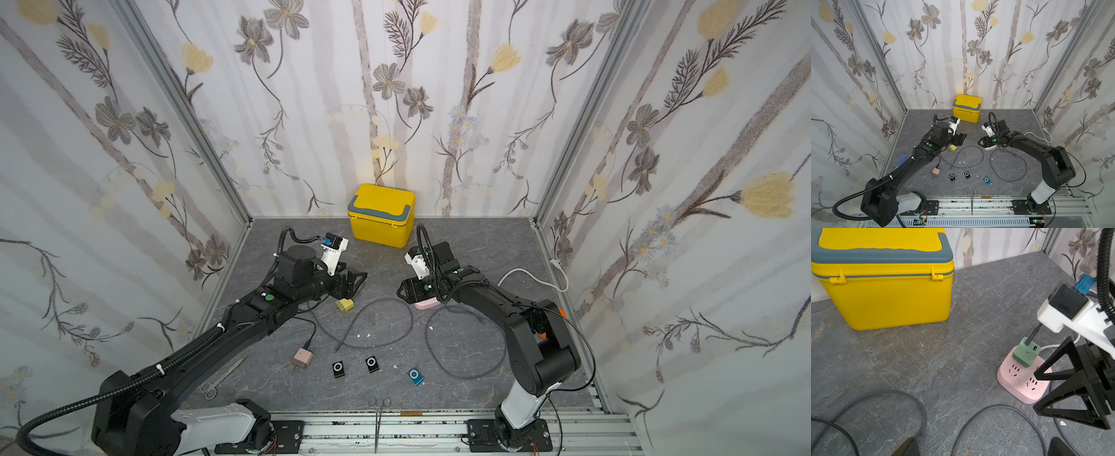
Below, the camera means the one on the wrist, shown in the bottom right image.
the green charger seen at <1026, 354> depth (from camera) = 32 cm.
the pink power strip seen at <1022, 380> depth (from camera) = 33 cm.
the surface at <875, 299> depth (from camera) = 33 cm.
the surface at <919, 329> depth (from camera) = 41 cm.
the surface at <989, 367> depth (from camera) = 37 cm.
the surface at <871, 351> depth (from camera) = 36 cm.
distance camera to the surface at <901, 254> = 29 cm.
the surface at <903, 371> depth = 35 cm.
